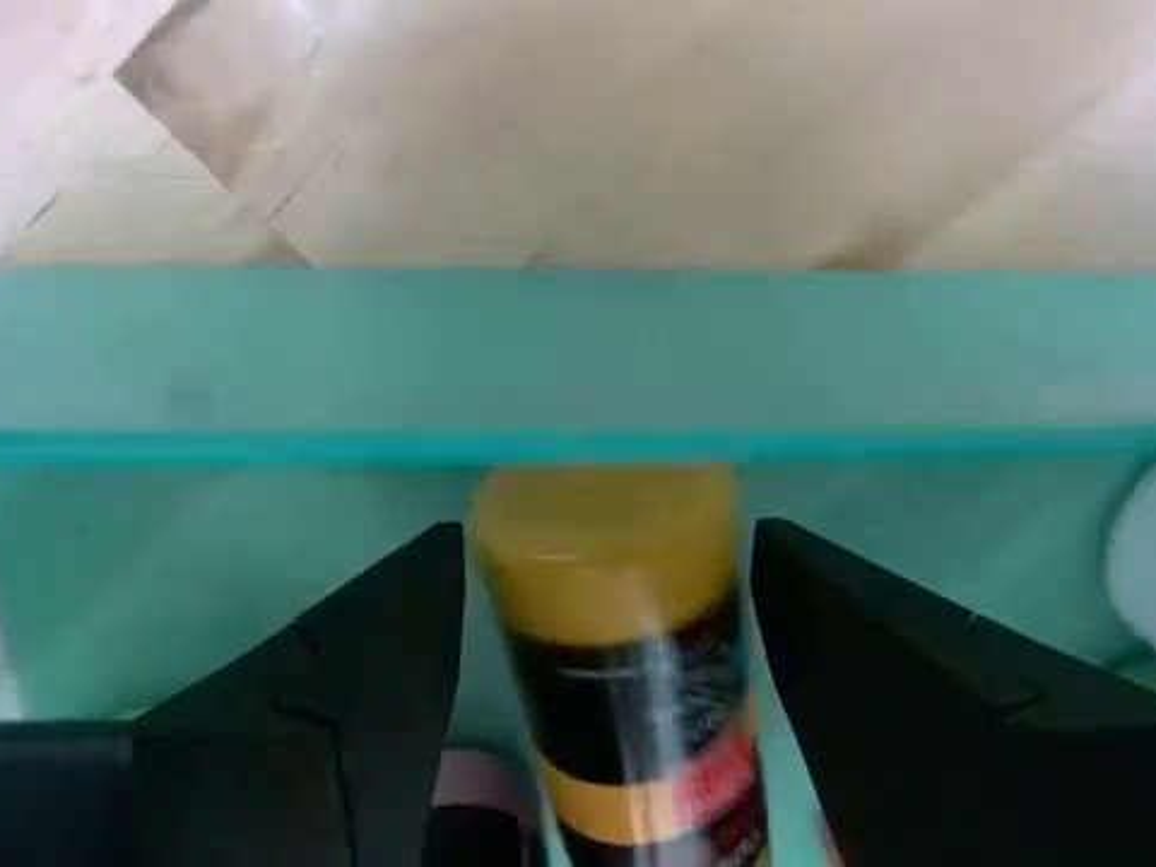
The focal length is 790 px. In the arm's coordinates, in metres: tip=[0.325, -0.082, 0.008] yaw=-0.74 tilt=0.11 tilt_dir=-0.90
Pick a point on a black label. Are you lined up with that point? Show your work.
Black label: pixel (617, 704)
Spot straight below the gripper: (628, 561)
Gap right in the picture ≈ -0.006 m
Gap up in the picture ≈ -0.003 m
Picture right, in the arm's axes = (cos(yaw), sin(yaw)) = (cos(-0.74), sin(-0.74)) = (0.738, -0.674)
Picture up, in the arm's axes = (-sin(yaw), cos(yaw)) = (0.674, 0.738)
Move = gap right * picture right + gap up * picture up = -0.006 * (0.738, -0.674) + (-0.003) * (0.674, 0.738) = (-0.006, 0.002) m
Target = tip + move = (0.325, -0.082) + (-0.006, 0.002) = (0.319, -0.080) m
Distance to move = sqrt((-0.006)^2 + 0.002^2) = 0.006 m
Lined up (within 0.02 m)? 0.006 < 0.02, so yes
